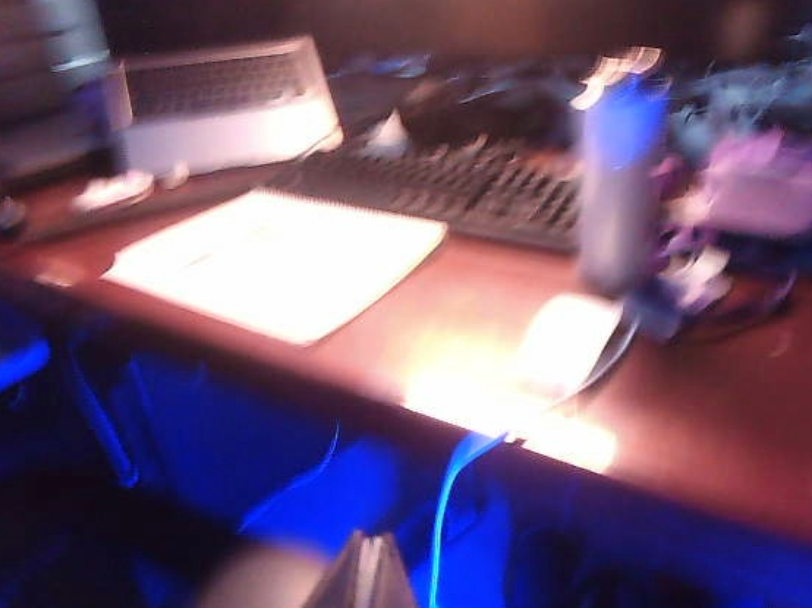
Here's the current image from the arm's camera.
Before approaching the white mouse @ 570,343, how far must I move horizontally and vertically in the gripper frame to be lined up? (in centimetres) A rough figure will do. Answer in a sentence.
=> Aligning the claw with the white mouse @ 570,343 in the gripper frame takes 11 centimetres to the right and 21 centimetres down.
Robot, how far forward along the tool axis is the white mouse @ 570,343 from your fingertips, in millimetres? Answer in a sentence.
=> The fingertips would draw level with the white mouse @ 570,343 after a forward move of 360 millimetres.
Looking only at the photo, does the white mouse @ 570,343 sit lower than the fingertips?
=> No.
